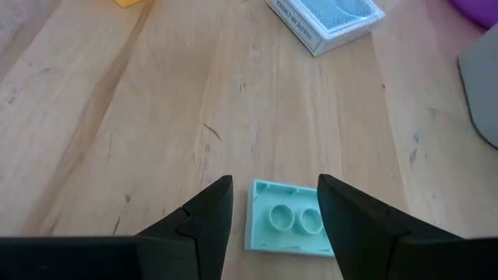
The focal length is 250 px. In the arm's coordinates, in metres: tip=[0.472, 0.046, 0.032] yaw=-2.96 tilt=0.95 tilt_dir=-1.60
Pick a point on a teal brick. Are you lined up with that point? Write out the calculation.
Teal brick: pixel (287, 222)
Spot straight below the gripper: (260, 199)
Offset right in the picture ≈ 0.013 m
Offset up in the picture ≈ -0.011 m
Picture right, in the arm's axes = (cos(yaw), sin(yaw)) = (cos(-2.96), sin(-2.96)) = (-0.984, -0.181)
Picture up, in the arm's axes = (-sin(yaw), cos(yaw)) = (0.181, -0.984)
Move = offset right × picture right + offset up × picture up = 0.013 × (-0.984, -0.181) + (-0.011) × (0.181, -0.984) = (-0.015, 0.008) m
New position = tip + move = (0.472, 0.046) + (-0.015, 0.008) = (0.457, 0.054) m
Length of the move = √((-0.015)² + 0.008²) = 0.017 m
Lined up (within 0.02 m)? 0.017 < 0.02, so yes
